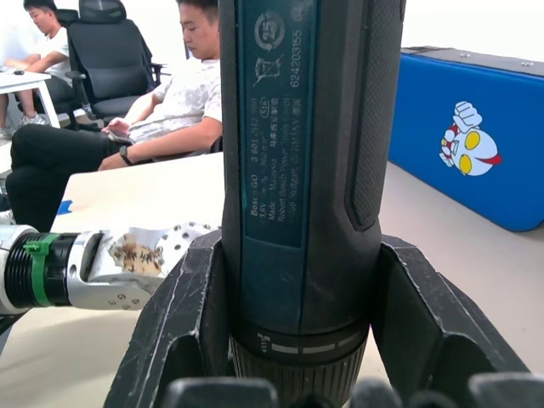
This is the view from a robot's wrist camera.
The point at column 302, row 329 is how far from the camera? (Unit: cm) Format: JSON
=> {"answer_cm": 7.2}
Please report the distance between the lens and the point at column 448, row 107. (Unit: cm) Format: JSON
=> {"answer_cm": 48.0}
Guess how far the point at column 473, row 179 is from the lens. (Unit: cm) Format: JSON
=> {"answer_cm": 46.8}
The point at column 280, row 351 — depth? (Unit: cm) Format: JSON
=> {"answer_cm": 7.5}
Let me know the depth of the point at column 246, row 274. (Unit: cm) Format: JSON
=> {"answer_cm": 7.2}
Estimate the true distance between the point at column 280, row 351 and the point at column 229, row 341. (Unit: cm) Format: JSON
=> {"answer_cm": 1.7}
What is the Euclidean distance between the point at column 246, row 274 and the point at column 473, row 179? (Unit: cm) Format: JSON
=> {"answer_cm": 49.3}
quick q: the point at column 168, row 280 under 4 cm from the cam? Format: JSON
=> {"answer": false}
